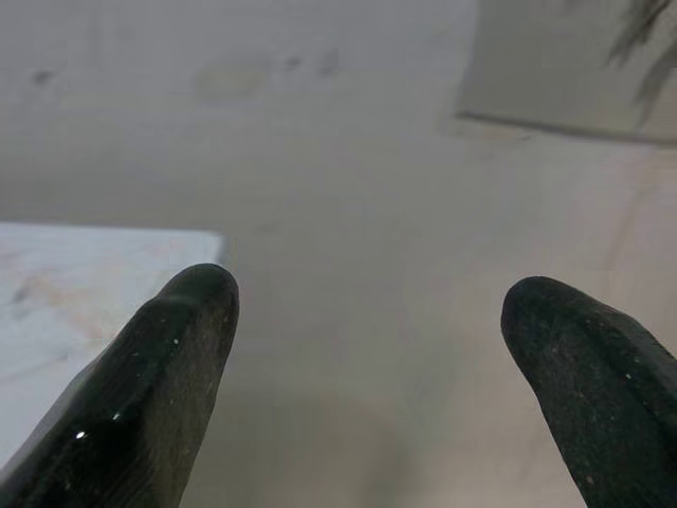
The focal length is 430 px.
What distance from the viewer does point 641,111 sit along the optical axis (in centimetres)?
51.3

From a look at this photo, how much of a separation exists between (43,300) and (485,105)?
18.41 inches

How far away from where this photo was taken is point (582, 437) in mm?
74

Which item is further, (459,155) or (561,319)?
(459,155)

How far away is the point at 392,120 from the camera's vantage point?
0.495m

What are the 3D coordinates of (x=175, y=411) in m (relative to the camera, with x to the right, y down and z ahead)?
(-0.026, 0.025, 0.066)

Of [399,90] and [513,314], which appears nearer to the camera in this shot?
[513,314]

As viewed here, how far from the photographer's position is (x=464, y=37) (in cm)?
46.1

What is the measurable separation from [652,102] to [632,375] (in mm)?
581

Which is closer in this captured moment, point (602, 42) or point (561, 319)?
point (561, 319)

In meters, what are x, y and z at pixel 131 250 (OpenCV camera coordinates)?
(-0.185, -0.001, 0.370)

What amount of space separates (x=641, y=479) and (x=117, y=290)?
0.334m

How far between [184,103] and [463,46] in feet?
1.019

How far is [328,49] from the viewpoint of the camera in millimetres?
457

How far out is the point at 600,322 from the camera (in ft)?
0.244

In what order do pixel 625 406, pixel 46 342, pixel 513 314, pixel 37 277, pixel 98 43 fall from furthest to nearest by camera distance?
pixel 98 43 > pixel 37 277 > pixel 46 342 > pixel 513 314 > pixel 625 406

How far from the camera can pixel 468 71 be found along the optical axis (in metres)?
0.477

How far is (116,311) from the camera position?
298 mm

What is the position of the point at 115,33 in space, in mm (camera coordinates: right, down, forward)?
(-234, -222, 434)

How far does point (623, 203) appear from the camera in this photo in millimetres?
574

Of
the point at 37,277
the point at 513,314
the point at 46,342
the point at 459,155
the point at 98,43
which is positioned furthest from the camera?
the point at 459,155

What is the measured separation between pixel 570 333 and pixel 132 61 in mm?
502
